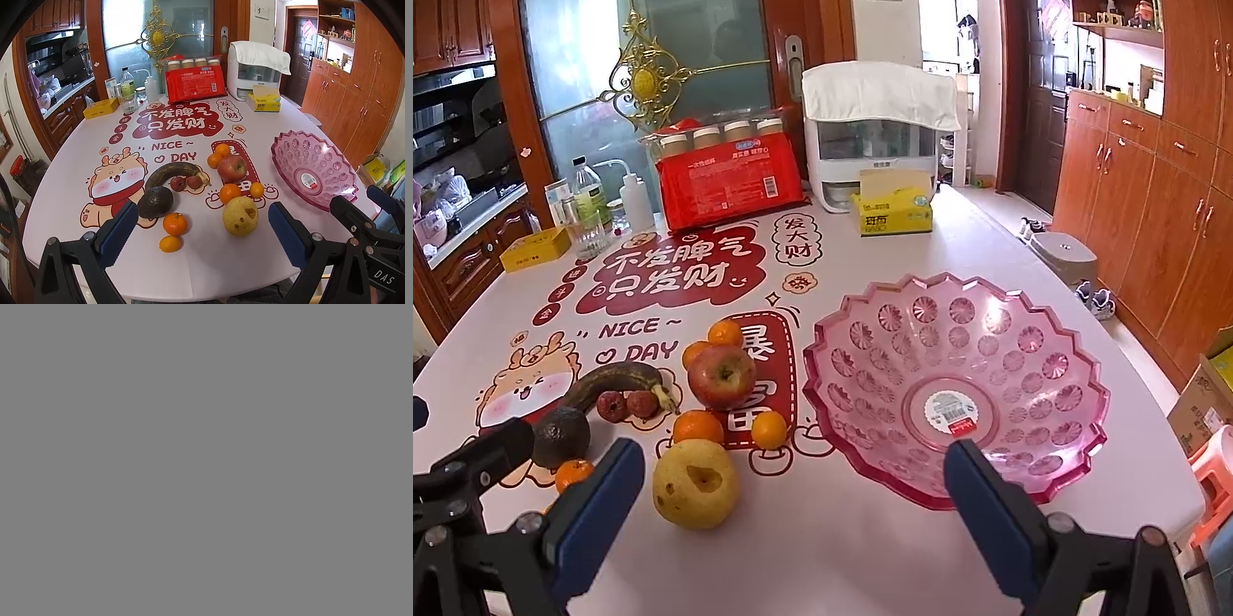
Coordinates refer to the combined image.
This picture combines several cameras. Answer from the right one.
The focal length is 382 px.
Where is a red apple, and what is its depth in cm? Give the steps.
Location: (723, 377)
Endpoints: (698, 399), (746, 352)
Span in pixels = sqrt((746 - 698)^2 + (399 - 352)^2) = 67 px
Actual span ≈ 6.3 cm
Depth = focal length * actual span / span in pixels = 382 * 6.3 / 67 = 35.9 cm
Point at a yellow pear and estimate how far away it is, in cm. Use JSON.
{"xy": [696, 483], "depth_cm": 26.1}
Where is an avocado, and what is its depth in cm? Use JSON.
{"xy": [560, 436], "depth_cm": 30.5}
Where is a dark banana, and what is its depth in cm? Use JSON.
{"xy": [615, 382], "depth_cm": 38.6}
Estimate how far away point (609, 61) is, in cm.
64.9
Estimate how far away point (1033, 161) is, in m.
2.507
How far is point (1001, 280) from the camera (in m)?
0.506
